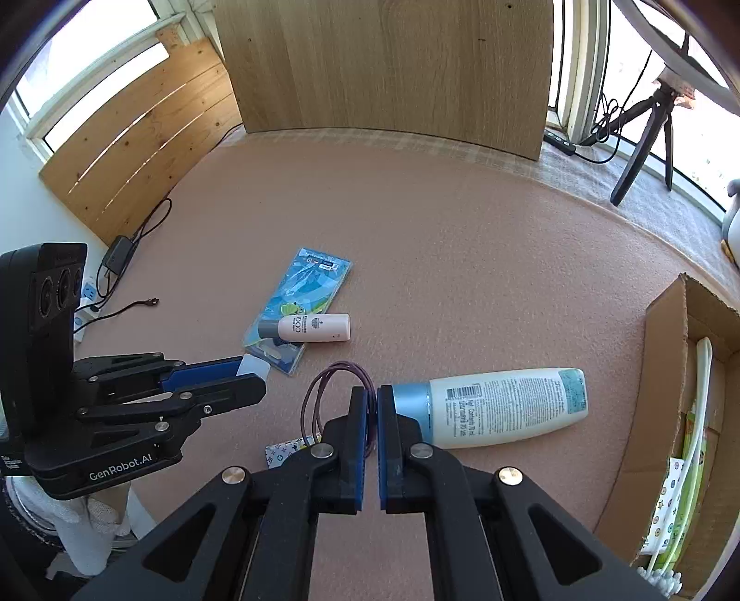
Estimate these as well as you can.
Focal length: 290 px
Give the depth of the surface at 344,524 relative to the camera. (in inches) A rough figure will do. Approximately 6 in
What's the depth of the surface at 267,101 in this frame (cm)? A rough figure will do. Approximately 38 cm
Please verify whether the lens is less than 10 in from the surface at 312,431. Yep
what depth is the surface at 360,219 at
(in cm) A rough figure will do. Approximately 28 cm
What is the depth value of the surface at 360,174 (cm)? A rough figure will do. Approximately 31 cm
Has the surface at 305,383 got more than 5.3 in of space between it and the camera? Yep
